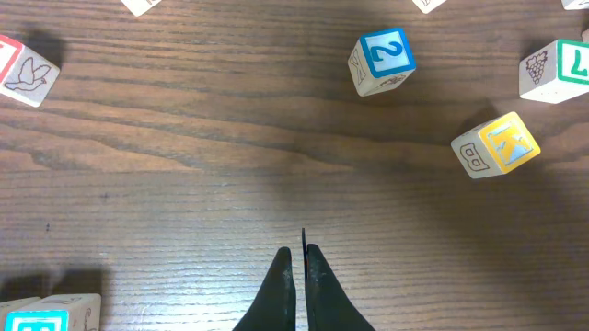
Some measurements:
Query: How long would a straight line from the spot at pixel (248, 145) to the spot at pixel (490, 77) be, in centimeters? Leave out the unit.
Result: 18.5
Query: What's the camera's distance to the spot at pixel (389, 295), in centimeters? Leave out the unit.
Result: 19.1
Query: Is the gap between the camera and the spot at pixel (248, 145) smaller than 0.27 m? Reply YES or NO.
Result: YES
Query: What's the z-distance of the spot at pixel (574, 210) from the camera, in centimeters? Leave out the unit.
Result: 20.8
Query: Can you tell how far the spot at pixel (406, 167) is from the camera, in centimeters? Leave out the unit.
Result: 20.5
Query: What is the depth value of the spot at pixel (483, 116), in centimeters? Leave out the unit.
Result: 21.4
